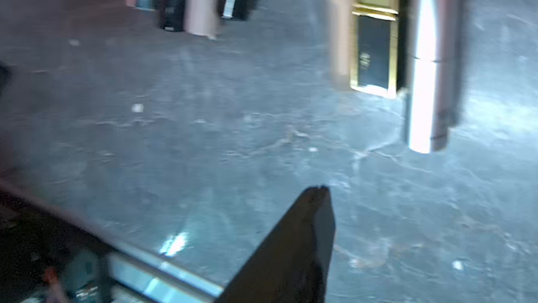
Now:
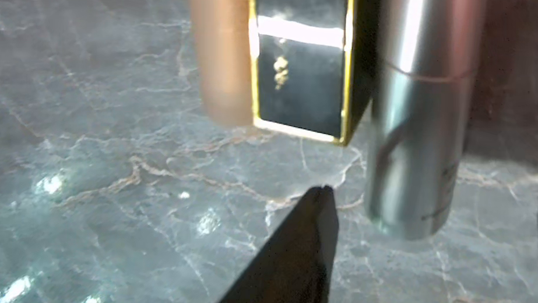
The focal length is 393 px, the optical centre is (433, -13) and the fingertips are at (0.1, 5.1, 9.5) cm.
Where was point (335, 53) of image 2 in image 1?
[387, 50]
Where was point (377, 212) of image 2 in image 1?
[408, 139]
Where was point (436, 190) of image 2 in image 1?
[437, 123]
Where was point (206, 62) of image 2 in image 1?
[334, 59]
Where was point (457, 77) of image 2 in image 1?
[443, 61]
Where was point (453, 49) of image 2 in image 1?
[439, 47]
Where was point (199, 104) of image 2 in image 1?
[326, 89]
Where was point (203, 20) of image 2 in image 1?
[333, 39]
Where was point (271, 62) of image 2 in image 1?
[361, 56]
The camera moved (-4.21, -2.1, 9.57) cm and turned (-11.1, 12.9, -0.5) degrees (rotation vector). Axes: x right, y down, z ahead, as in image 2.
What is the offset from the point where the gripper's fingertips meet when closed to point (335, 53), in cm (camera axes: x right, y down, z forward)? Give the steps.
In image 1: (387, 50)
Lens distortion: small, but non-square pixels can throw off triangulation
Depth ≈ 8.3 cm
Right of the camera = (x - centre x) * depth / focal length = (335 - 433) * 8.3 / 393 = -2.1 cm
Down from the camera = (y - centre y) * depth / focal length = (53 - (-13)) * 8.3 / 393 = 1.4 cm
From the fingertips = (right, down, depth) - fingertips = (-2.1, 1.4, 8.3) - (0.1, 5.1, 9.5) = (-2.2, -3.7, -1.2) cm
Is that point where the fingertips would close? no
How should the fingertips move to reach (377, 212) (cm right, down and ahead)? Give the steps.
In image 1: (408, 139)
Lens distortion: small
Corrected for the turn = (408, 139) rotated by (11.1, -12.9, 0.5) degrees = (319, 60)
Disparity in y = 60 - 212 = -152 px
Pixels from centre = 60 - (-13) = 73 px
Depth = (focal length * move down - pixels from centre * move ahead) / disparity = (393 * (-2.1) - 73 * 9.57) / (-152) = (-825.3 - 698.61) / (-152) = -1523.91 / (-152) = 10.0 cm
Right of the camera ≈ -1.4 cm
Down from the camera ≈ 5.3 cm
From the fingertips = (right, down, depth) - fingertips = (-1.4, 5.3, 10.0) - (0.1, 5.1, 9.5) = (-1.5, 0.2, 0.5) cm
Is that point where the fingertips would close? yes
